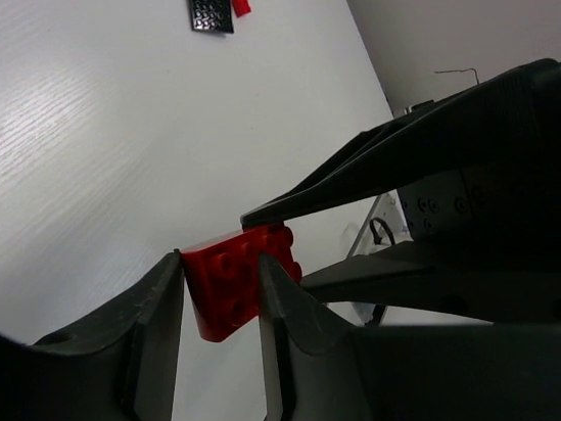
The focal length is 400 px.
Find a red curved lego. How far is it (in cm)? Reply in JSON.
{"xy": [221, 271], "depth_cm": 13.6}
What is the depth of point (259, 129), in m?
0.449
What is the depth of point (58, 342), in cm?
6.9
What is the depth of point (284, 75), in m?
0.487
